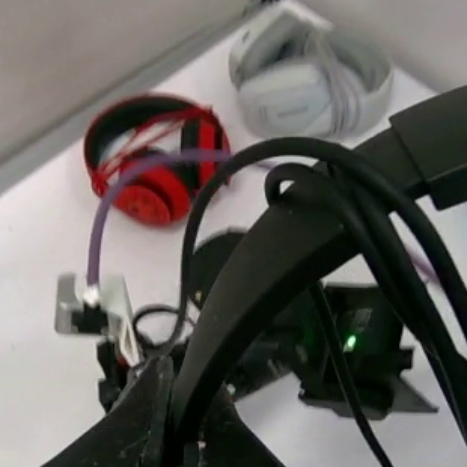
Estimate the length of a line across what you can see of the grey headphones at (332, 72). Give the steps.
Actual size ~ 20.2 cm
Edge pixels: (231, 72), (390, 72)
Size in the image = 390 - 231 = 159 px
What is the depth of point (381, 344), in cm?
35.0
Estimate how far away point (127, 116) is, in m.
0.715
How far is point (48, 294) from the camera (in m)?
0.650
